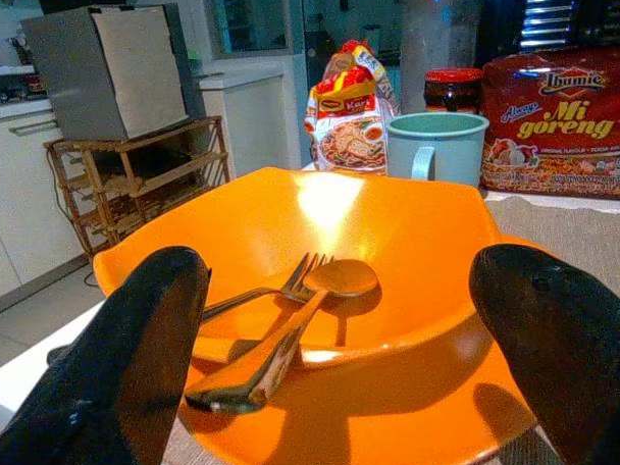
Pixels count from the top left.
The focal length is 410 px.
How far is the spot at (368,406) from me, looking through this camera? about 17.1 cm
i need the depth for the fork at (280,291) about 24.5 cm
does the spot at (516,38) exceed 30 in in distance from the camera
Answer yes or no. no
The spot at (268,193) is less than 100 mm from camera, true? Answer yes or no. no
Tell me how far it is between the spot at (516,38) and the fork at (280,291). about 43.9 cm
